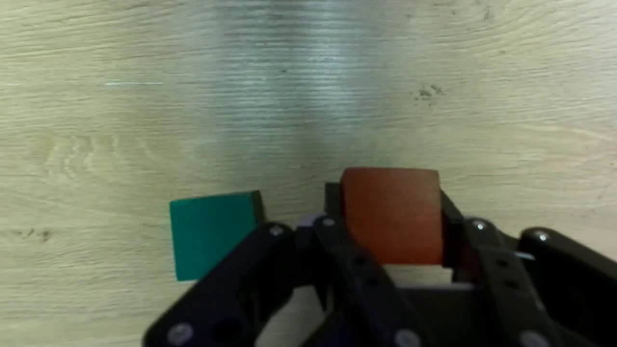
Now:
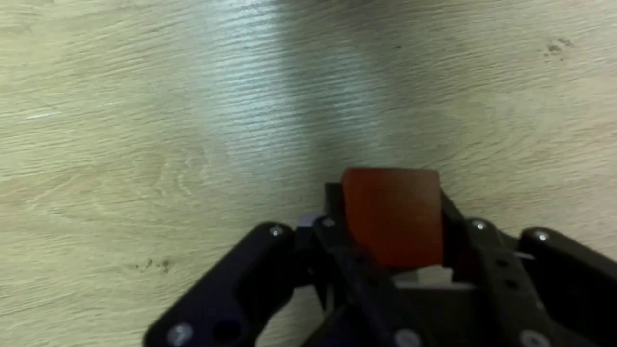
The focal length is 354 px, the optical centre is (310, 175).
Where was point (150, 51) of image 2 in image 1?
[53, 38]
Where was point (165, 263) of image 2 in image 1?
[45, 233]
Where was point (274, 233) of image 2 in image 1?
on the gripper
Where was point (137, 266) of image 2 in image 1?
[20, 232]
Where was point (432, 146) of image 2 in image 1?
[298, 166]
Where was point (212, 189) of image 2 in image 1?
[95, 175]
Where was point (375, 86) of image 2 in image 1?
[257, 104]
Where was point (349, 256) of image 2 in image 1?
on the gripper
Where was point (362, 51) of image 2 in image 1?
[251, 69]
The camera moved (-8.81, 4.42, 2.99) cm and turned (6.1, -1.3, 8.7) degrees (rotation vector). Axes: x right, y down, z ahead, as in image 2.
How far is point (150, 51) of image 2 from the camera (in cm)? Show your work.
Same point in image 1: (53, 38)
Lens distortion: small
Without the rotation = (53, 38) rotated by (-6.1, 1.3, -8.7) degrees = (58, 119)
Shift in x = 58 − 150 = -92 px
Pixels from centre = 58 − 310 = -252 px
Depth = (focal length × move right − pixels from centre × move ahead) ÷ shift = (354 × (-8.81) − (-252) × 2.99) ÷ (-92) = (-3118.74 − (-753.48)) ÷ (-92) = -2365.26 ÷ (-92) = 25.7 cm
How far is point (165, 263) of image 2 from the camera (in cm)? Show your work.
Same point in image 1: (45, 233)
Lens distortion: small
Without the rotation = (45, 233) rotated by (-6.1, 1.3, -8.7) degrees = (65, 311)
Shift in x = 65 − 165 = -100 px
Pixels from centre = 65 − 310 = -245 px
Depth = (focal length × move right − pixels from centre × move ahead) ÷ shift = (354 × (-8.81) − (-245) × 2.99) ÷ (-100) = (-3118.74 − (-732.55)) ÷ (-100) = -2386.19 ÷ (-100) = 23.9 cm
